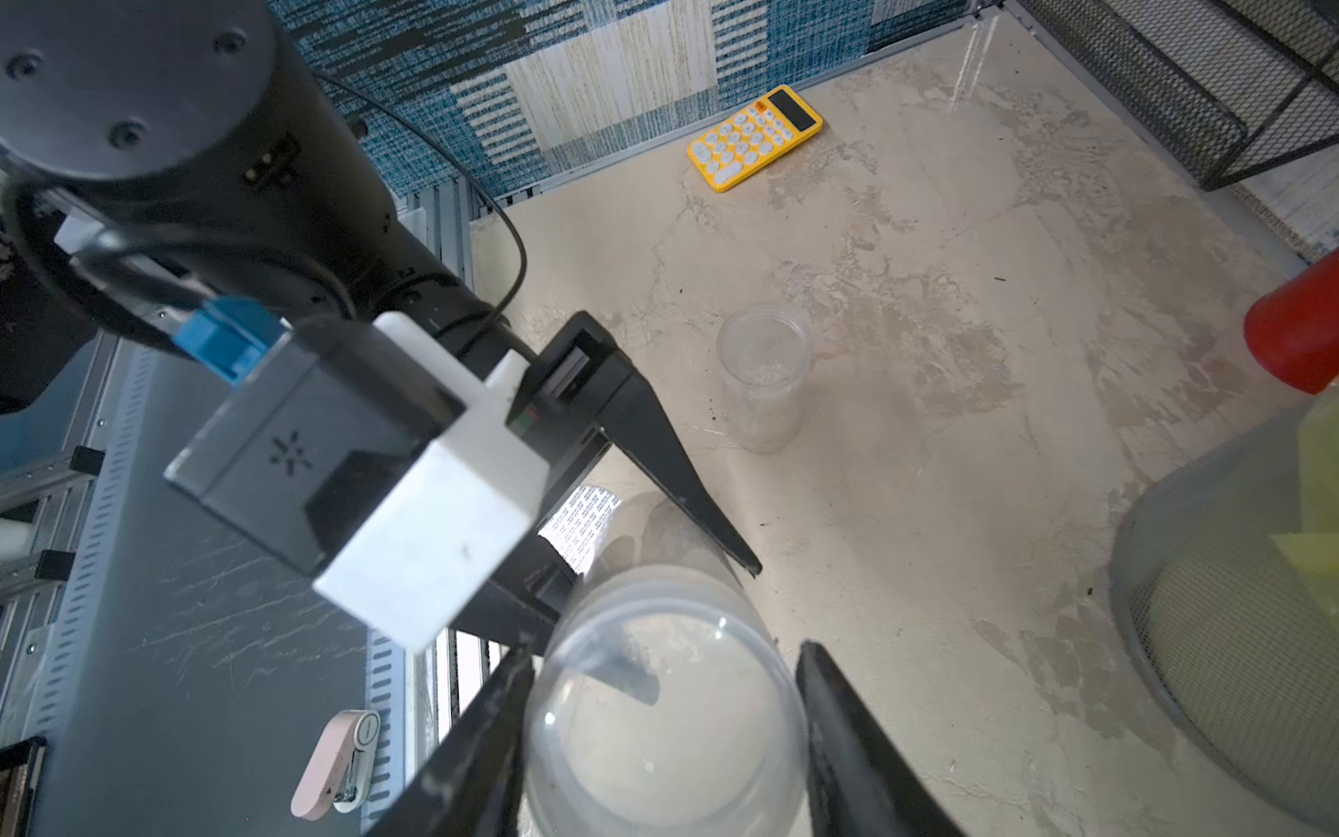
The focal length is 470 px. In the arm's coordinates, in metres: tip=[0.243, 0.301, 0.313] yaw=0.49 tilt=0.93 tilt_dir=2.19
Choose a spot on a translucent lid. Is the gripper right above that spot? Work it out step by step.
Translucent lid: pixel (663, 724)
Spot straight below the gripper: (664, 683)
Gap right in the picture ≈ 0.002 m
Gap up in the picture ≈ -0.005 m
Picture right, in the arm's axes = (cos(yaw), sin(yaw)) = (cos(0.49), sin(0.49)) = (0.882, 0.471)
Picture up, in the arm's axes = (-sin(yaw), cos(yaw)) = (-0.471, 0.882)
Move = gap right × picture right + gap up × picture up = 0.002 × (0.882, 0.471) + (-0.005) × (-0.471, 0.882) = (0.004, -0.003) m
Target = tip + move = (0.243, 0.301) + (0.004, -0.003) = (0.247, 0.298) m
Length of the move = √(0.004² + (-0.003)²) = 0.005 m
Lined up (within 0.02 m)? 0.005 < 0.02, so yes
